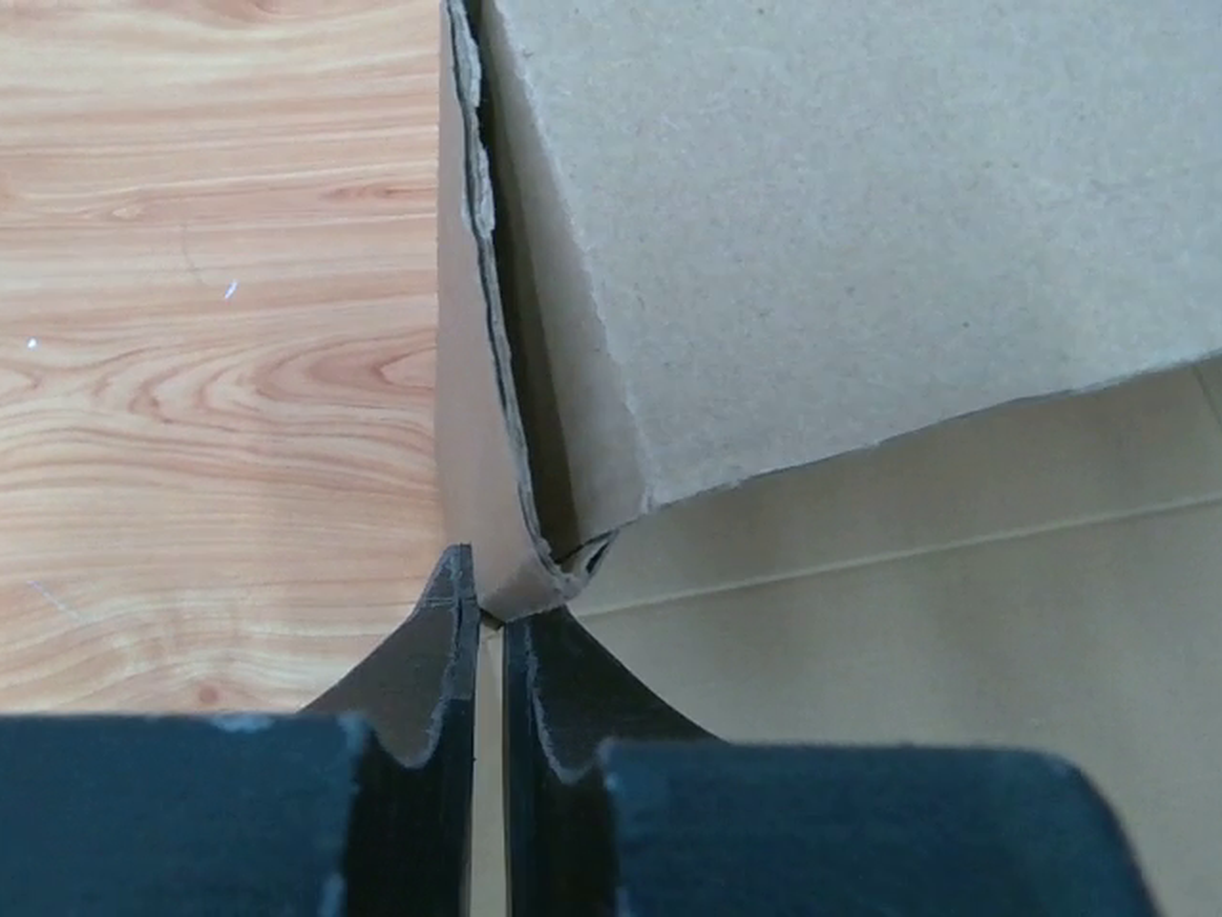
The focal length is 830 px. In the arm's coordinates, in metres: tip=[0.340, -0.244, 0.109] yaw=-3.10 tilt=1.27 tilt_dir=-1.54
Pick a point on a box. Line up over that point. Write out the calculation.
Box: at (785, 514)
Spot straight below the gripper: (478, 647)
Error right in the image ≈ 0.094 m
Error up in the image ≈ 0.042 m
Image right, in the arm's axes = (cos(yaw), sin(yaw)) = (cos(-3.10), sin(-3.10)) = (-0.999, -0.042)
Image up, in the arm's axes = (-sin(yaw), cos(yaw)) = (0.042, -0.999)
Move = error right × image right + error up × image up = 0.094 × (-0.999, -0.042) + 0.042 × (0.042, -0.999) = (-0.092, -0.046) m
New position = tip + move = (0.340, -0.244) + (-0.092, -0.046) = (0.248, -0.290) m
Length of the move = √((-0.092)² + (-0.046)²) = 0.103 m
Lined up before moving (within 0.02 m)? 0.103 ≥ 0.02, so no
